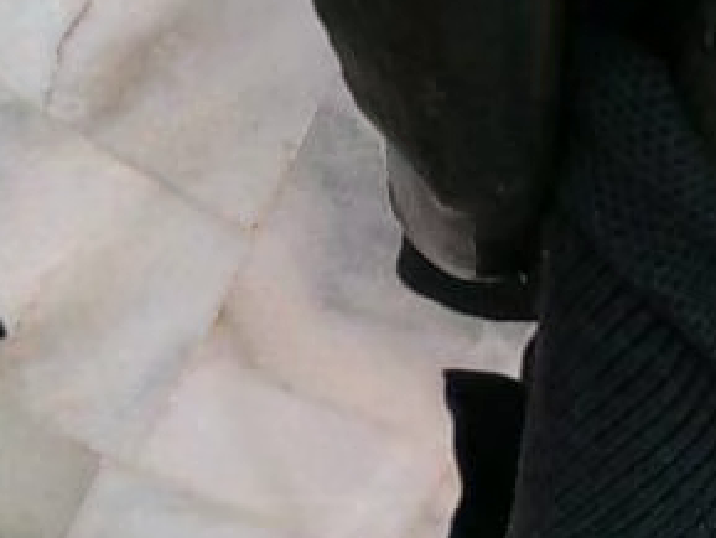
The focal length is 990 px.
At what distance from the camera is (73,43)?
2.815ft

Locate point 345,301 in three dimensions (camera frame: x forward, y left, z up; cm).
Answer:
(87.0, 0.9, -2.9)

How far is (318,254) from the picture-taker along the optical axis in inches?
33.96

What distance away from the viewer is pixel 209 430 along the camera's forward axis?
93.2cm

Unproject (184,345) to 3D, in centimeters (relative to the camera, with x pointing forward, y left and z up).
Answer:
(91.1, 15.1, -7.0)

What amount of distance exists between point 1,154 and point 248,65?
0.233 m

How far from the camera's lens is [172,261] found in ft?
2.925

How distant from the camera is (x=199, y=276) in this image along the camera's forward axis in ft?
2.920

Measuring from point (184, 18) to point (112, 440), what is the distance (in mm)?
390

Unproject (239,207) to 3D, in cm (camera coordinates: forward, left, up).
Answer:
(86.6, 9.7, 5.1)

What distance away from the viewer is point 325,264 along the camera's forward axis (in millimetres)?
864

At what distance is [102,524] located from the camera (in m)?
0.985

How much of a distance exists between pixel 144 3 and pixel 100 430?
386 mm

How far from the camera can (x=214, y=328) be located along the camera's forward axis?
35.47 inches

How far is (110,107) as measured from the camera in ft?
2.840
